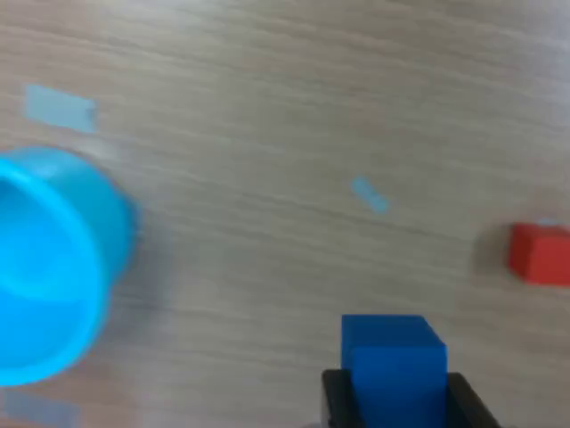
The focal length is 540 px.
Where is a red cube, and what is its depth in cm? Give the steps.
Location: (539, 251)
Edge pixels: (538, 284), (541, 226)
Size in the image = √((541 - 538)² + (284 - 226)²) = 58 px
Actual size ≈ 3.0 cm
Distance = focal length · actual size / size in the image = 540 · 3.0 / 58 = 27.9 cm
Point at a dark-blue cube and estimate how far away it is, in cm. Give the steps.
Location: (394, 357)
Edge pixels: (351, 371), (446, 371)
Size in the image = 446 - 351 = 95 px
Actual size ≈ 2.4 cm
Distance = focal length · actual size / size in the image = 540 · 2.4 / 95 = 13.6 cm
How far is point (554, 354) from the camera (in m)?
0.306
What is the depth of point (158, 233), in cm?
28.8
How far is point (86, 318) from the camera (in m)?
0.221
